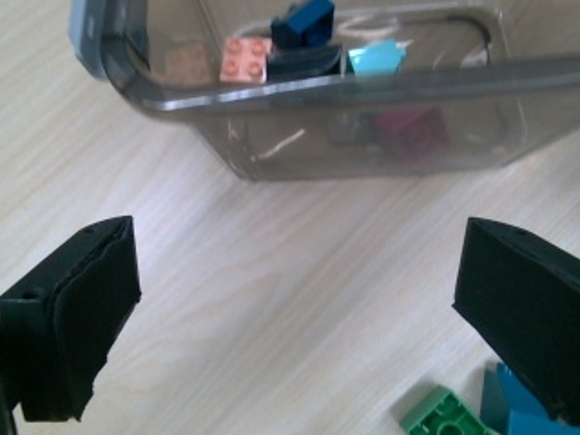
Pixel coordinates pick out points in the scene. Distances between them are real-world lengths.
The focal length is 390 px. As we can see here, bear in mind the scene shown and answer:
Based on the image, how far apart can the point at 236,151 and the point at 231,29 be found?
136 mm

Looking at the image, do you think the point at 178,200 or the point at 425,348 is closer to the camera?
the point at 425,348

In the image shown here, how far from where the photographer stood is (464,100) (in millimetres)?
133

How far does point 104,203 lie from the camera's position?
0.27 meters

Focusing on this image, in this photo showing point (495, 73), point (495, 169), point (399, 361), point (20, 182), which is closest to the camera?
point (495, 73)

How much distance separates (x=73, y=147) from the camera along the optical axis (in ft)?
0.92

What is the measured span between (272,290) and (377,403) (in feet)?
0.28

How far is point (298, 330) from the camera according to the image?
0.24 m

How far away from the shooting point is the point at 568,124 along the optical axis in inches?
7.36

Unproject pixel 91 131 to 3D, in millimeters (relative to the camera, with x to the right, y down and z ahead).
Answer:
(-148, -64, 282)

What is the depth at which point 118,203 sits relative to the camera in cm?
26.6

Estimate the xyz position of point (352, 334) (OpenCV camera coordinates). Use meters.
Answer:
(0.036, 0.069, 0.235)

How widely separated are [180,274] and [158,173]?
7.4cm

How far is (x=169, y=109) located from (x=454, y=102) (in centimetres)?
9.6

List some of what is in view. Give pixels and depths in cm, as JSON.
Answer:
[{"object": "light blue brick", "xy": [376, 58], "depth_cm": 24.1}, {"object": "dark red brick", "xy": [412, 131], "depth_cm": 18.7}, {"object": "green brick", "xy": [444, 415], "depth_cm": 20.3}, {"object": "orange brick", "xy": [245, 60], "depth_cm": 25.9}, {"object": "dark blue brick", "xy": [305, 20], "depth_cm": 25.2}]

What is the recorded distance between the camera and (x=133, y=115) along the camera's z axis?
0.28 meters

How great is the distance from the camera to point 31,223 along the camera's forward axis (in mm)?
266

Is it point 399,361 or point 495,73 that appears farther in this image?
point 399,361
